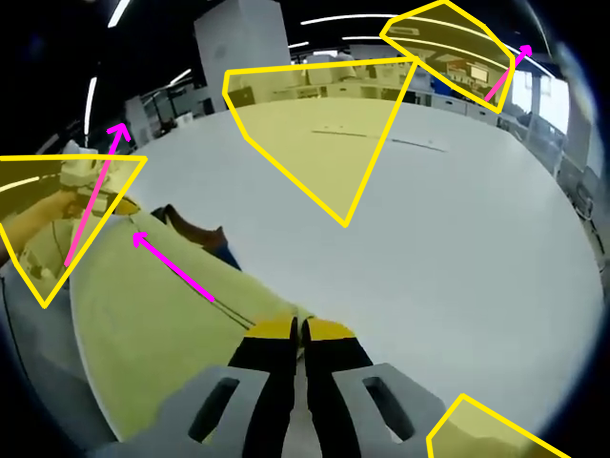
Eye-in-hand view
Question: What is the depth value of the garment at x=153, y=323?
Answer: 0.118 m from the camera.

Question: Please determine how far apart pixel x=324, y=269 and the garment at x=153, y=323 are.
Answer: Roughly 0.149 m.

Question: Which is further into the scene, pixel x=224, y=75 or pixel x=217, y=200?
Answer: That's pixel x=224, y=75.

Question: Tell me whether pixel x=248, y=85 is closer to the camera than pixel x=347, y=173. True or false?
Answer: False

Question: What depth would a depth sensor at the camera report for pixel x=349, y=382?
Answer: Pixel x=349, y=382 sits about 0.052 m away.

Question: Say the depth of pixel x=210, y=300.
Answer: It's roughly 0.131 m from the lens.

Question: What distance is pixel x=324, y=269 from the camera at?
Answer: It's roughly 0.150 m from the lens.

